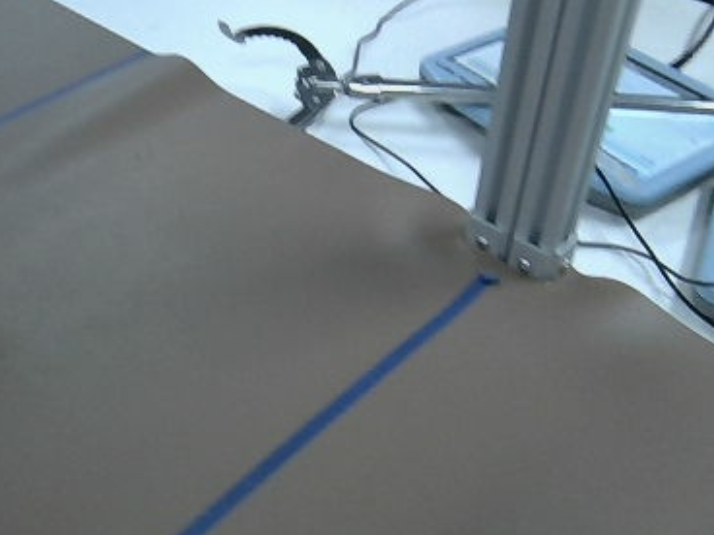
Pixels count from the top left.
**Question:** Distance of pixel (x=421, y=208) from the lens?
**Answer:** Roughly 0.670 meters.

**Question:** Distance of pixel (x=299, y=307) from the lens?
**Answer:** Roughly 0.580 meters.

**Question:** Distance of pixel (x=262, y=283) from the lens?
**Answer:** Roughly 0.596 meters.

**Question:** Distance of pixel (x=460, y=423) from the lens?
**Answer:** Roughly 0.513 meters.

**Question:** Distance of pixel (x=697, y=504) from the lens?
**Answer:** Roughly 0.481 meters.

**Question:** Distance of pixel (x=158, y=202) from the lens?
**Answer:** Roughly 0.658 meters.

